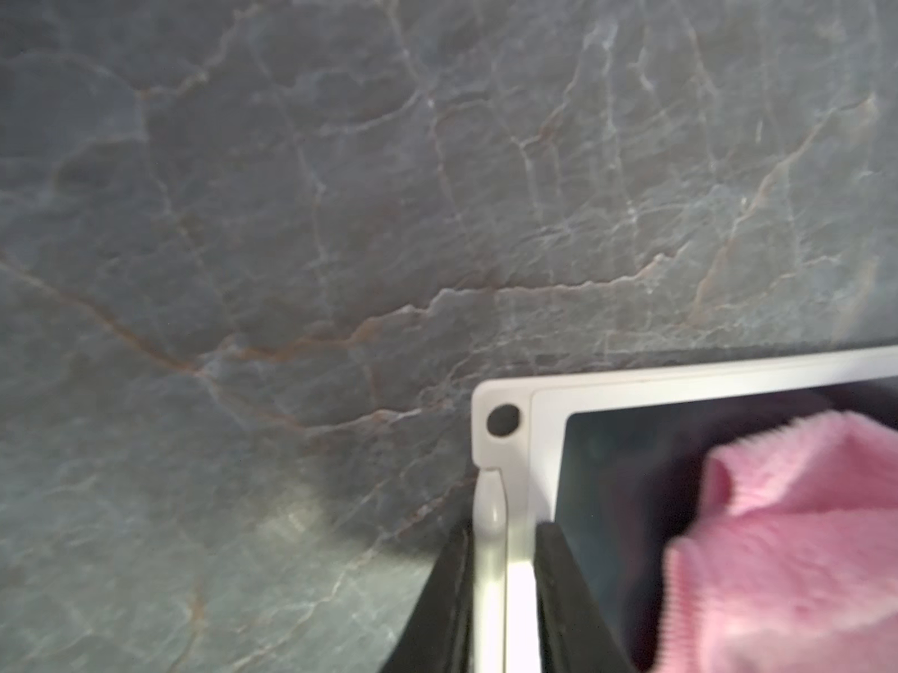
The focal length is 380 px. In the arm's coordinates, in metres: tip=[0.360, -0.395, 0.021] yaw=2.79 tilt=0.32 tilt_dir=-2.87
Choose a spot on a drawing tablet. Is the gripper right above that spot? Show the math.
Drawing tablet: pixel (544, 460)
Going straight down, the gripper lands at: (492, 544)
Offset right in the picture ≈ 0.012 m
Offset up in the picture ≈ 0.023 m
Picture right, in the arm's axes = (cos(yaw), sin(yaw)) = (cos(2.79), sin(2.79)) = (-0.939, 0.344)
Picture up, in the arm's axes = (-sin(yaw), cos(yaw)) = (-0.344, -0.939)
Move = offset right × picture right + offset up × picture up = 0.012 × (-0.939, 0.344) + 0.023 × (-0.344, -0.939) = (-0.019, -0.017) m
New position = tip + move = (0.360, -0.395) + (-0.019, -0.017) = (0.341, -0.412) m
Length of the move = √((-0.019)² + (-0.017)²) = 0.025 m
Lined up (within 0.02 m)? 0.025 ≥ 0.02, so no
